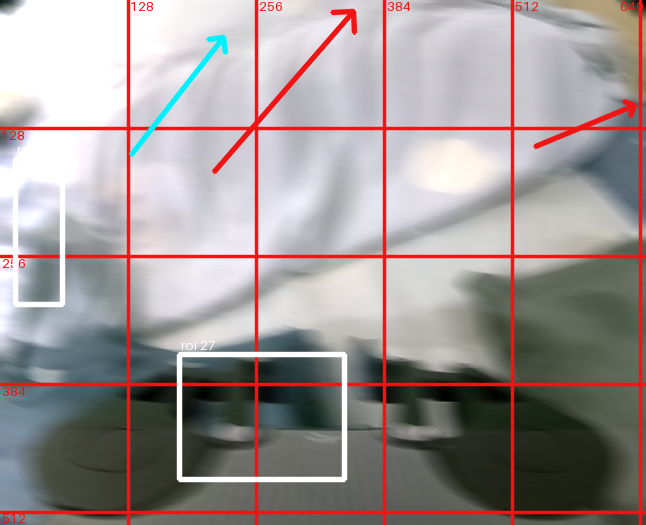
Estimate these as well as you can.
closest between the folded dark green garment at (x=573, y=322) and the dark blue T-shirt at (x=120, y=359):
folded dark green garment
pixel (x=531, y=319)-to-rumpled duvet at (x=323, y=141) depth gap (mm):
205
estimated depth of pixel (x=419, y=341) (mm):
192
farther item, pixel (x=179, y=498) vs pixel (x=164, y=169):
pixel (x=164, y=169)
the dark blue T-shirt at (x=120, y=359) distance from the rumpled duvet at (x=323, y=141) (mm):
318
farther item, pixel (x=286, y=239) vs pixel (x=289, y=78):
pixel (x=289, y=78)
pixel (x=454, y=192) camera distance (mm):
278
